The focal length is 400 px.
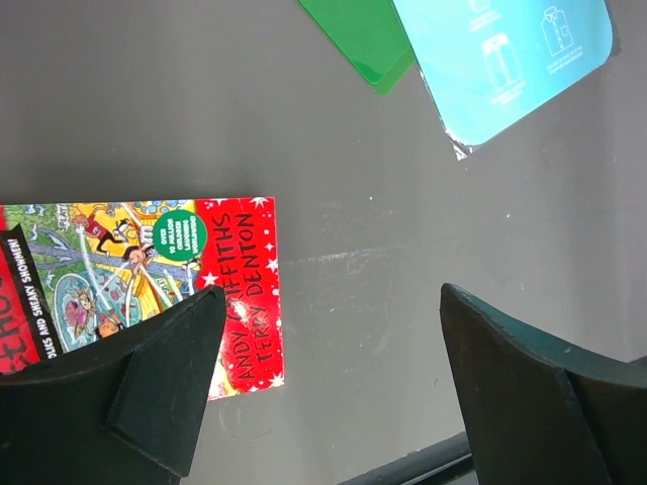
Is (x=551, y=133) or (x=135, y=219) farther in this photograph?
(x=551, y=133)

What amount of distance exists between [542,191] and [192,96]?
33.2 centimetres

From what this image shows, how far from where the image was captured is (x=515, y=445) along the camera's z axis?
0.283ft

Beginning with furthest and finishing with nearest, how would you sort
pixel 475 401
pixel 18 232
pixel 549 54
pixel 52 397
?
pixel 549 54 → pixel 18 232 → pixel 475 401 → pixel 52 397

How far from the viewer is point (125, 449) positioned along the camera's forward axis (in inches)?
3.19

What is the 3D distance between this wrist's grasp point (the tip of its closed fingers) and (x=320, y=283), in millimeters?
153

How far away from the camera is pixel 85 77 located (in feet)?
0.77

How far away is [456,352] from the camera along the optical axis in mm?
127

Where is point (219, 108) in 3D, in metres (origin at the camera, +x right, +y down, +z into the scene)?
(-0.073, -0.091, 0.266)

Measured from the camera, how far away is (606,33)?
414 mm

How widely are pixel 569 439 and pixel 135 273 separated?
0.23 meters

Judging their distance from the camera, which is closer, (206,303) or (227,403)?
(206,303)

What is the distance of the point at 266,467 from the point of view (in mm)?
293

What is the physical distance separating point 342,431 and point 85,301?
8.36 inches

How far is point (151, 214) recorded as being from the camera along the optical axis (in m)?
0.23

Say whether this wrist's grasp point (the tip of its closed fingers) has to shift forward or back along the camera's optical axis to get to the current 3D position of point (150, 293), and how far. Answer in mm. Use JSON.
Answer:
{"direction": "forward", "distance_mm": 86}

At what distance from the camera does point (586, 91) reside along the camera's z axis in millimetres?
407

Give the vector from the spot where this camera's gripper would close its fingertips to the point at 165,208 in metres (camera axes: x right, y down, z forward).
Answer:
(-0.098, -0.040, 0.085)

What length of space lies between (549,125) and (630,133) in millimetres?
131

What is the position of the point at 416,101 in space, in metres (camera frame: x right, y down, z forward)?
(0.072, -0.117, 0.326)

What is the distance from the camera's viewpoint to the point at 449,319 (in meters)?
0.14

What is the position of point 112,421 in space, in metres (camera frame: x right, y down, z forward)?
(-0.042, 0.035, 0.076)

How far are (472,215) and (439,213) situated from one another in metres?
0.04

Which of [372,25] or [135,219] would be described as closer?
[135,219]

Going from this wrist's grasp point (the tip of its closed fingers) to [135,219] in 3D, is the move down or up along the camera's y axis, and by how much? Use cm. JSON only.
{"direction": "up", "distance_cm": 3.3}

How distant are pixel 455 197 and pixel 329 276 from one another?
13.6cm

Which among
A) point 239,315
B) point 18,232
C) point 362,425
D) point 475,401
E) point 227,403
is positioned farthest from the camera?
point 362,425
